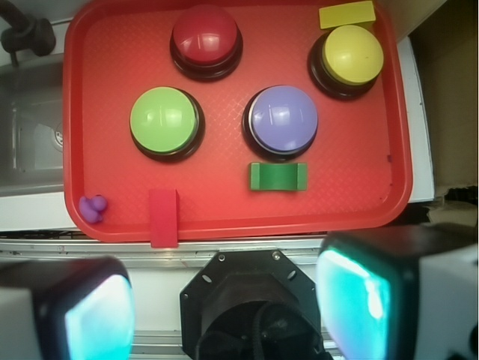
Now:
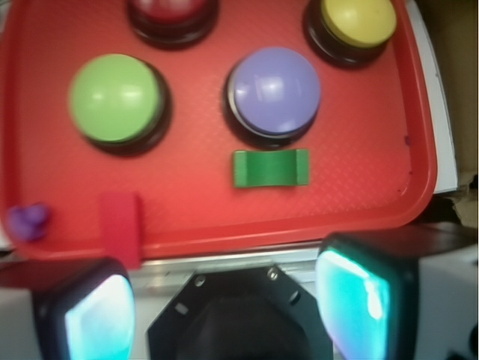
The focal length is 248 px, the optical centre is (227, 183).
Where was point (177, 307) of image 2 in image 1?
[203, 277]
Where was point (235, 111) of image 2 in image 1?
[252, 132]
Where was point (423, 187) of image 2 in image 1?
[400, 197]
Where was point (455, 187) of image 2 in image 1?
[431, 198]
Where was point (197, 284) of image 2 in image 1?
[220, 260]
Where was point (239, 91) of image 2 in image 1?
[255, 116]
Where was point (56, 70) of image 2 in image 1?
[115, 94]
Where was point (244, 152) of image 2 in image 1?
[258, 164]
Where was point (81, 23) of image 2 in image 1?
[134, 57]
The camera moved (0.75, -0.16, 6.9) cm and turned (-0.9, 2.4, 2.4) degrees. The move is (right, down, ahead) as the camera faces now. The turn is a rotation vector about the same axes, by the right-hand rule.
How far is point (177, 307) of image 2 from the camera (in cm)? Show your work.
Match in image 1: (203, 277)
Lens distortion: small
Without the rotation = (203, 277) rotated by (0.9, -2.4, -2.4) degrees = (197, 274)
Parallax in y = 274 - 307 = -33 px
Pixels from centre = 274 - 183 = 91 px
Depth = (focal length * move down - pixels from centre * move ahead) / parallax = (248 * (-0.16) - 91 * 6.9) / (-33) = (-39.68 - 627.9) / (-33) = -667.58 / (-33) = 20.2 cm
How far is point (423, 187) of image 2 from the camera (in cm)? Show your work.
Match in image 1: (400, 197)
Lens distortion: too large to triangulate
Depth: about 22.3 cm
